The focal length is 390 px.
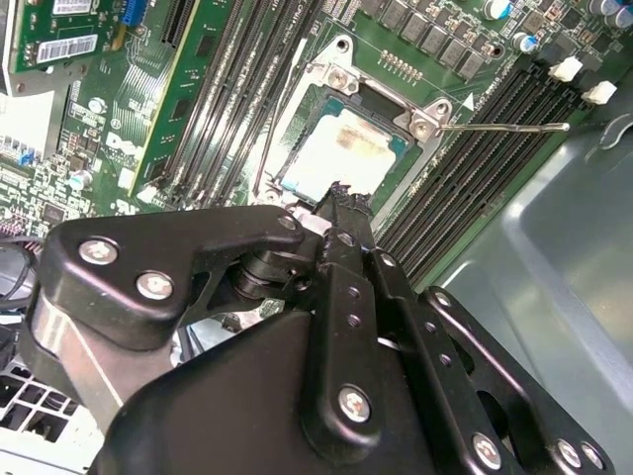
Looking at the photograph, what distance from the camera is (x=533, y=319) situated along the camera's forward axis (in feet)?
0.548

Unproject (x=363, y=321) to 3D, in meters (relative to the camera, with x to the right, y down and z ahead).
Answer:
(0.010, 0.018, 0.084)

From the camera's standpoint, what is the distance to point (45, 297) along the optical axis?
0.066 metres

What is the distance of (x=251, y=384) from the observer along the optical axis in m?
0.064

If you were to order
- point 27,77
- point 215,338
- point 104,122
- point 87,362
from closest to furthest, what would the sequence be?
1. point 87,362
2. point 27,77
3. point 104,122
4. point 215,338

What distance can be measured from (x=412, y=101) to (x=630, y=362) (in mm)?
134

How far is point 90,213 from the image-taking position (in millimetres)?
228

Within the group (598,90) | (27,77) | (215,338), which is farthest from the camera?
(215,338)

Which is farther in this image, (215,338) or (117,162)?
(215,338)

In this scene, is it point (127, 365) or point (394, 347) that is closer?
point (127, 365)

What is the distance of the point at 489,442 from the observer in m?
0.068

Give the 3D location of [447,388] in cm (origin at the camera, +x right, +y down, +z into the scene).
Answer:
(2.6, 3.0, 7.6)

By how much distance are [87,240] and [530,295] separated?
0.175m

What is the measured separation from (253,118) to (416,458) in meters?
0.165

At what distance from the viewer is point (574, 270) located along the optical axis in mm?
162

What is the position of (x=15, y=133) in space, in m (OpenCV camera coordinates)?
(-0.150, -0.052, 0.195)

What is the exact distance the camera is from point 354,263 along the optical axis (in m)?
0.115

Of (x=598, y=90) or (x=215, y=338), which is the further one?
(x=215, y=338)

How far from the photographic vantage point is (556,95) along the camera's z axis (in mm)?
178

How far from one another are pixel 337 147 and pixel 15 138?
0.163m

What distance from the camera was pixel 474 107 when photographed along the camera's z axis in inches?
7.35

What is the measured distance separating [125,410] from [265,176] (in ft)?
0.539

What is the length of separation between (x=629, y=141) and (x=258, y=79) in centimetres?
16.5
